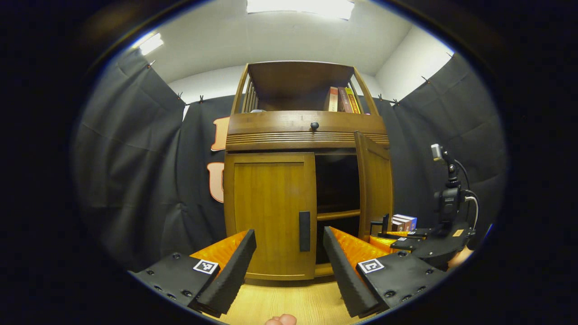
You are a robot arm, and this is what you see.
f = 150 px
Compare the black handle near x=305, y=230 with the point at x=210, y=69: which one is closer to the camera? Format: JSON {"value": "black handle near x=305, y=230"}
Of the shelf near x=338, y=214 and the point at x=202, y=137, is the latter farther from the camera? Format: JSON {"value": true}
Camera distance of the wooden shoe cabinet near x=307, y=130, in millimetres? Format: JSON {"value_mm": 450}
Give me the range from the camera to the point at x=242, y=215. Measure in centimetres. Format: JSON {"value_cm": 39}
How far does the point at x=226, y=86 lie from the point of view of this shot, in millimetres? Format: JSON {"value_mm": 1689}
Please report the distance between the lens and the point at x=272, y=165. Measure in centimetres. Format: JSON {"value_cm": 43}
